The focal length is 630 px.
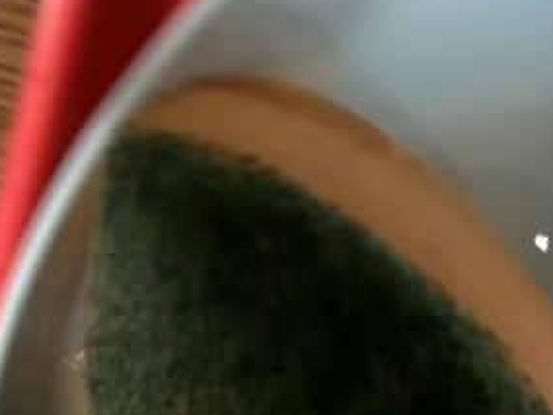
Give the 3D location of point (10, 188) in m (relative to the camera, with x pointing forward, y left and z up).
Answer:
(0.082, 0.036, 0.003)

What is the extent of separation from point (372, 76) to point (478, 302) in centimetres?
3.6

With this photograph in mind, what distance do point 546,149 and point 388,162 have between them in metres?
0.021

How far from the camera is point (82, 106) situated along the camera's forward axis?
76mm

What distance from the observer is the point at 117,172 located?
0.241 ft

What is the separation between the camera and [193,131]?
74 mm

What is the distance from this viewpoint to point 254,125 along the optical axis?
0.076 metres

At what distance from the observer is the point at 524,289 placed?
95mm

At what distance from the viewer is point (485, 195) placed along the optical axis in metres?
0.089

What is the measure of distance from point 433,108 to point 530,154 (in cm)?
1.5

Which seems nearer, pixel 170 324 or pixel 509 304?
pixel 170 324

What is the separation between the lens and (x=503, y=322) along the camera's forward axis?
0.314 ft

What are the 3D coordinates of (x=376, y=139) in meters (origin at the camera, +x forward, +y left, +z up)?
(0.083, -0.012, 0.008)

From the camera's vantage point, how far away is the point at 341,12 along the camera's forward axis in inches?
3.04

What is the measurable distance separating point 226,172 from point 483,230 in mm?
38

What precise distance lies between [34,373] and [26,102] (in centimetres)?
3.9

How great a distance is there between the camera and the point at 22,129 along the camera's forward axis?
0.079 m

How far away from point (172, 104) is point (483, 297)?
5.1 centimetres

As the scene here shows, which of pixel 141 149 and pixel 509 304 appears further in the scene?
pixel 509 304

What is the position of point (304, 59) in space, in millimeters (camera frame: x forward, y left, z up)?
(78, -3, 18)
